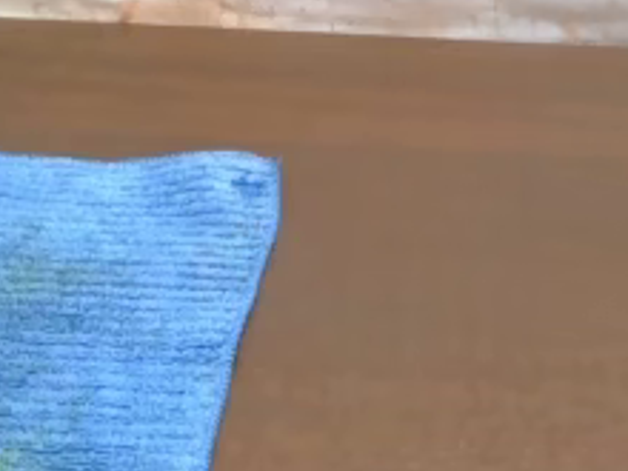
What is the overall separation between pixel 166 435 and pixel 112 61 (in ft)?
1.024

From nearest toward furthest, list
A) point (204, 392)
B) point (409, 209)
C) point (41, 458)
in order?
point (41, 458)
point (204, 392)
point (409, 209)

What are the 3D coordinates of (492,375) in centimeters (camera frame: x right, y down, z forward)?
(6.9, 5.3, 35.8)

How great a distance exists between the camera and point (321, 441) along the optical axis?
0.331 meters

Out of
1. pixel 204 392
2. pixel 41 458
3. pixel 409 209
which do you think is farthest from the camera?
pixel 409 209

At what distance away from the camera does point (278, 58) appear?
1.915ft

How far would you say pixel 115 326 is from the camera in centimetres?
37.3

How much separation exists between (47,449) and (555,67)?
0.397 meters

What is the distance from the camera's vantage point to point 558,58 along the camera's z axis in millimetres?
592

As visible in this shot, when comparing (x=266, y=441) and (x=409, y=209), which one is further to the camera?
(x=409, y=209)

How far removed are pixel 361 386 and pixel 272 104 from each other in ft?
0.745

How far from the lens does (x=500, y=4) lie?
0.605 metres

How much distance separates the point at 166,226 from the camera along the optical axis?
42.7 centimetres

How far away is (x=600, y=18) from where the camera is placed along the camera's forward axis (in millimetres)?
605

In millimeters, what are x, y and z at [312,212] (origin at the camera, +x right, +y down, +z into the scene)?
(0, -12, 444)

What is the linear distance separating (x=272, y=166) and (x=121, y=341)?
0.430ft

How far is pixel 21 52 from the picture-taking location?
58.4cm

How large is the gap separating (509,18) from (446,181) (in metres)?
0.196

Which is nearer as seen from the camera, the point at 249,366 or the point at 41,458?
the point at 41,458

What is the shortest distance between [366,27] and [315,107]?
0.393 ft

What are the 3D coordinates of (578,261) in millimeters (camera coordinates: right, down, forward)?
(120, 11, 418)

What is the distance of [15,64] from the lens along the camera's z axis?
567mm

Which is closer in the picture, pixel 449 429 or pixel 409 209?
pixel 449 429
